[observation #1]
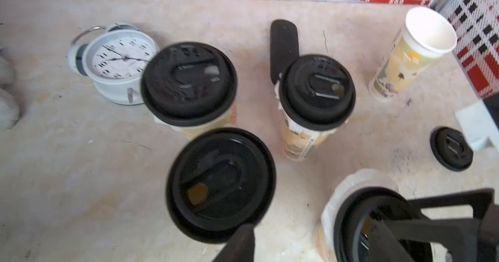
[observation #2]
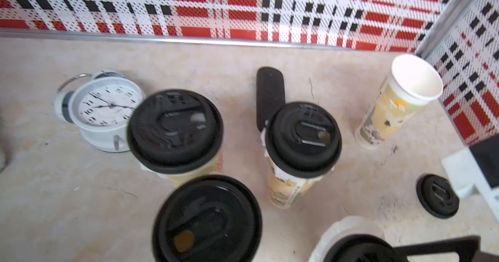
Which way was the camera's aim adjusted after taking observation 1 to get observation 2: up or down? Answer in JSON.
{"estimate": "up"}
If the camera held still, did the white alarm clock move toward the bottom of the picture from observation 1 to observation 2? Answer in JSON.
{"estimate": "yes"}
